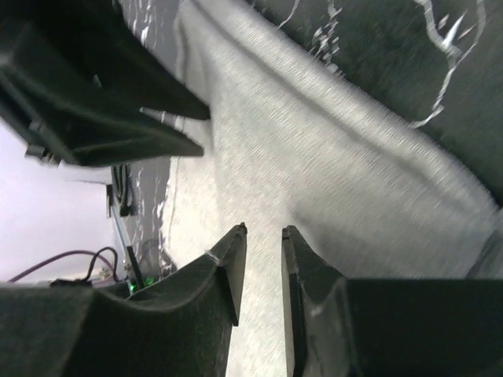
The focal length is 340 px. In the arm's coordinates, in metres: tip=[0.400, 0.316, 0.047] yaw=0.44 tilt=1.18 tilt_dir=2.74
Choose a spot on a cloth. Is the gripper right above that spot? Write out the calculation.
Cloth: pixel (318, 164)
Where the gripper would land: (303, 226)
Gap right in the picture ≈ 0.014 m
Gap up in the picture ≈ 0.030 m
Picture right, in the arm's axes = (cos(yaw), sin(yaw)) = (cos(0.44), sin(0.44)) = (0.905, 0.426)
Picture up, in the arm's axes = (-sin(yaw), cos(yaw)) = (-0.426, 0.905)
Move = gap right × picture right + gap up × picture up = 0.014 × (0.905, 0.426) + 0.030 × (-0.426, 0.905) = (0.000, 0.033) m
Target = tip + move = (0.400, 0.316) + (0.000, 0.033) = (0.400, 0.349) m
Length of the move = √(0.000² + 0.033²) = 0.033 m
Lined up (within 0.02 m)? 0.033 ≥ 0.02, so no
